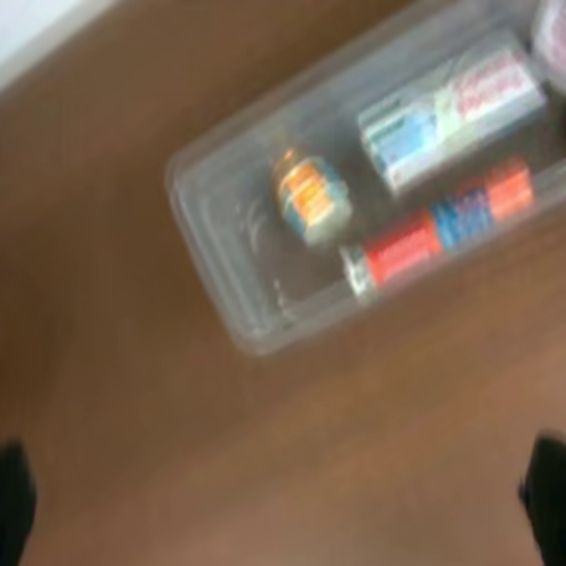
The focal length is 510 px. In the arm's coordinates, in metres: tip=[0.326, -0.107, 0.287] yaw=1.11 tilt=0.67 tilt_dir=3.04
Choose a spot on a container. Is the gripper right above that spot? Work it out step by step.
Container: pixel (277, 283)
Spot straight below the gripper: (392, 394)
Error right in the image: about -0.089 m
Error up in the image: about 0.085 m
Image right, in the arm's axes = (cos(yaw), sin(yaw)) = (cos(1.11), sin(1.11)) = (0.445, 0.896)
Image up, in the arm's axes = (-sin(yaw), cos(yaw)) = (-0.896, 0.445)
Move = error right * image right + error up * image up = -0.089 * (0.445, 0.896) + 0.085 * (-0.896, 0.445) = (-0.116, -0.042) m
Target = tip + move = (0.326, -0.107) + (-0.116, -0.042) = (0.210, -0.149) m
Length of the move = sqrt((-0.116)^2 + (-0.042)^2) = 0.123 m
Lined up (within 0.02 m)? 0.123 >= 0.02, so no
